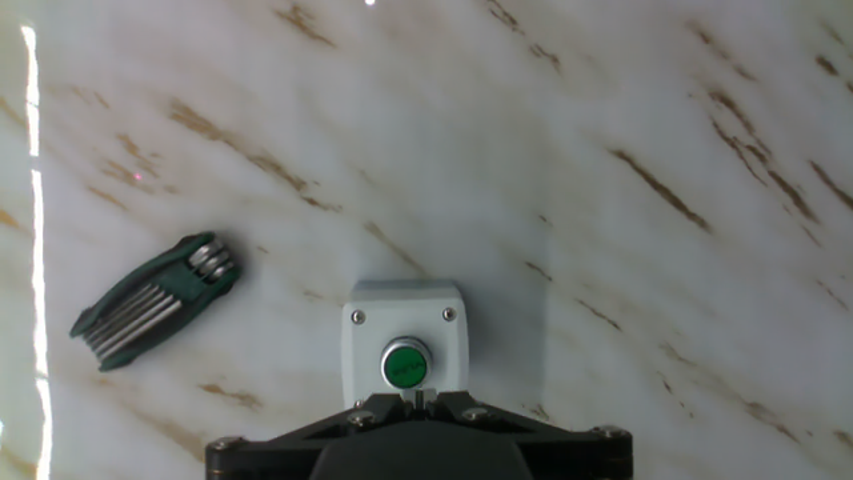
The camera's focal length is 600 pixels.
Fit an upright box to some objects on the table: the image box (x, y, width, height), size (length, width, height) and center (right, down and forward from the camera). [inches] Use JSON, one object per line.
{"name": "green folding hex key set", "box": [71, 232, 170, 140], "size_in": [4.2, 1.8, 0.8], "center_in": [-6.6, 1.4, 15.3]}

